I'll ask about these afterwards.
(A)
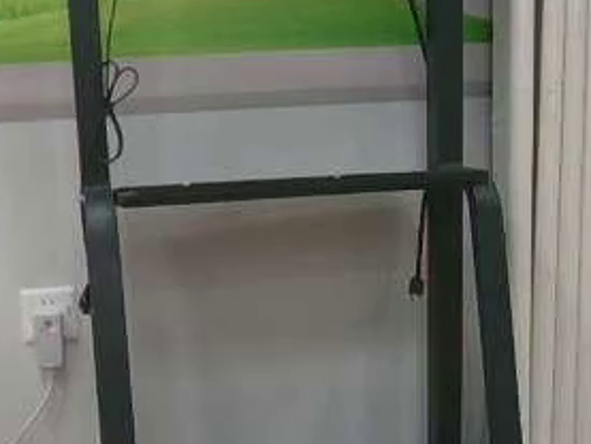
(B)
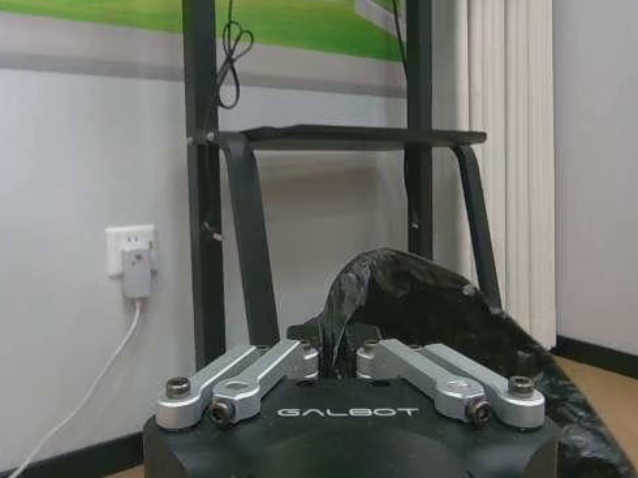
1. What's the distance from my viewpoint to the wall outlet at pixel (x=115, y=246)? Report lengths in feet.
2.9 ft.
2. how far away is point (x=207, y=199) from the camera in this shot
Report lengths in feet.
2.7 ft.
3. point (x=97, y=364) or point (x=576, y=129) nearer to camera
Point (x=97, y=364).
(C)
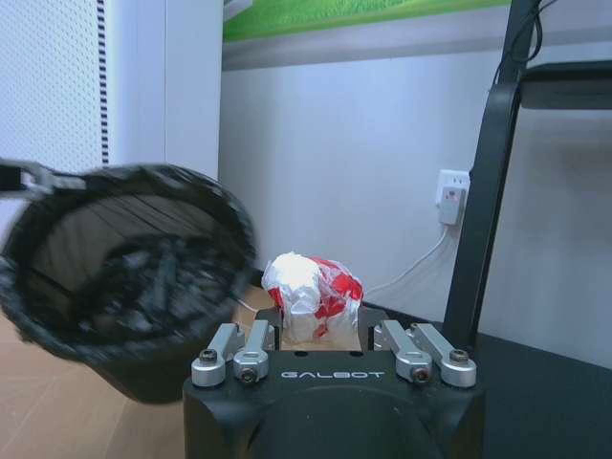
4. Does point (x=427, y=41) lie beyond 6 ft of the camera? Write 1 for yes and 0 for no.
0
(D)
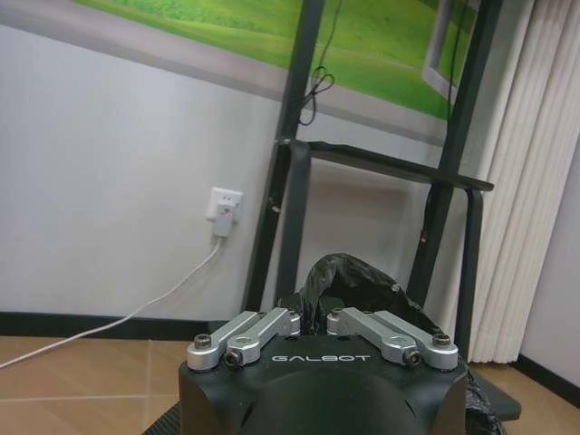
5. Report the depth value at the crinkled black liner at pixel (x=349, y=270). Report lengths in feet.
0.9 ft.
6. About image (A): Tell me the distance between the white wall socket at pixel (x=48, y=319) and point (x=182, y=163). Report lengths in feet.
1.1 ft.
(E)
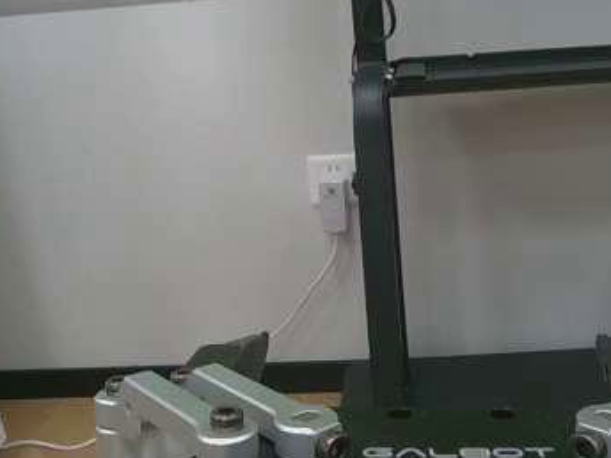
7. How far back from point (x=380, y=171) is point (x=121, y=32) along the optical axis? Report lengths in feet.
0.9 ft.
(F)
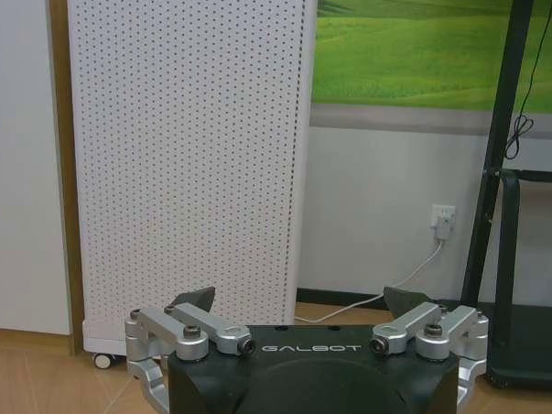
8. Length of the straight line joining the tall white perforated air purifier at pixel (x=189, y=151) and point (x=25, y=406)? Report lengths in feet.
2.3 ft.
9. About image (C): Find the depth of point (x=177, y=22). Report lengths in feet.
2.5 ft.
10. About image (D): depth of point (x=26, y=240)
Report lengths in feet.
2.7 ft.
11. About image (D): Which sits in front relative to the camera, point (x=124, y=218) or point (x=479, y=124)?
Point (x=124, y=218).
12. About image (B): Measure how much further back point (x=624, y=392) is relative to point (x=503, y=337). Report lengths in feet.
3.0 ft.
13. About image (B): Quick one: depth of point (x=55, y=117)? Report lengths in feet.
2.6 ft.
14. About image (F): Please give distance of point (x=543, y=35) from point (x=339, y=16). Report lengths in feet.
2.2 ft.
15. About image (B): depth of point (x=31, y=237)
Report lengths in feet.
2.6 ft.
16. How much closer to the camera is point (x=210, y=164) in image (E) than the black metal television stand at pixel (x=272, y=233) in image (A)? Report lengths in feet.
0.6 ft.
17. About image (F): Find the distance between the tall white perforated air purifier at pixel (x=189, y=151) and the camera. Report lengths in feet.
2.7 ft.
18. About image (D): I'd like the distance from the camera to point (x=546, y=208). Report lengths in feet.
3.8 ft.
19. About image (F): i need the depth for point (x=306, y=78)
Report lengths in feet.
2.6 ft.
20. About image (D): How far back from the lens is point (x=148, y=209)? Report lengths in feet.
2.9 ft.
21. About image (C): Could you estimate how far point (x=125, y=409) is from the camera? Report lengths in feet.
2.1 ft.
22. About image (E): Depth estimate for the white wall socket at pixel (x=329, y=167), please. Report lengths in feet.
3.7 ft.
